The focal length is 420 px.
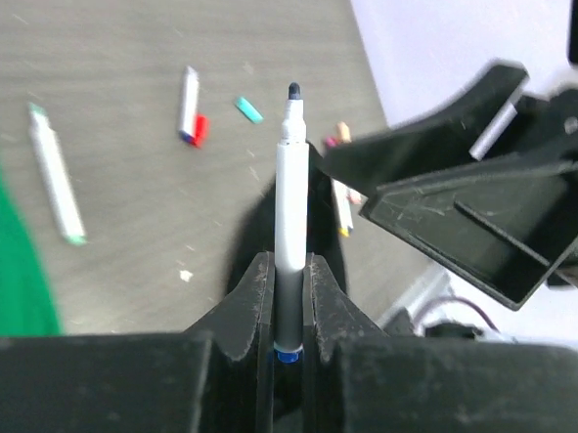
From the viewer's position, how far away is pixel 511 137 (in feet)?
0.708

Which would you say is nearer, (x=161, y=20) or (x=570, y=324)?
(x=161, y=20)

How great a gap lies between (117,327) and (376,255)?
1.392ft

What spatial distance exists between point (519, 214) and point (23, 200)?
1.059ft

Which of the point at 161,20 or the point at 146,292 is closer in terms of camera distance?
the point at 146,292

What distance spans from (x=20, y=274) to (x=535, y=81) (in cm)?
72.7

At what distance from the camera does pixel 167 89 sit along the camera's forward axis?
42.5 cm

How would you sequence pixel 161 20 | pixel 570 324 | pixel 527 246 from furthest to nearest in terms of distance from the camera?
pixel 570 324 → pixel 161 20 → pixel 527 246

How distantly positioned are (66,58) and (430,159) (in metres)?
0.313

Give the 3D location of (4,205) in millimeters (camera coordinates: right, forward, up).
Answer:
(-200, 295, 8)

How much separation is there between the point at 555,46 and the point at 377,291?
459 mm

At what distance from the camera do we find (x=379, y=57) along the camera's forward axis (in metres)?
0.779

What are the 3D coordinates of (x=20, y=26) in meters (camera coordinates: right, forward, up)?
(-0.212, 0.330, 0.150)

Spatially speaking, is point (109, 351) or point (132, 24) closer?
point (109, 351)

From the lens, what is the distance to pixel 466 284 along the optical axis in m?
0.841

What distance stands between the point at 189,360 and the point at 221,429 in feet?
0.040

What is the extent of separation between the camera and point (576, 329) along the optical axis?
0.733 metres

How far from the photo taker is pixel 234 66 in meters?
0.501

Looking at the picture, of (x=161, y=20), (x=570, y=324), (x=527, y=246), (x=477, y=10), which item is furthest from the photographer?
(x=570, y=324)

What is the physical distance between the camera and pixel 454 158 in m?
0.220

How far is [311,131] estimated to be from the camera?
0.595 meters

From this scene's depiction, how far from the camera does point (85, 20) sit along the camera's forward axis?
1.221 ft

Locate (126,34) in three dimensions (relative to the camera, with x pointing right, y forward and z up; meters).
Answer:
(-0.155, 0.401, 0.174)
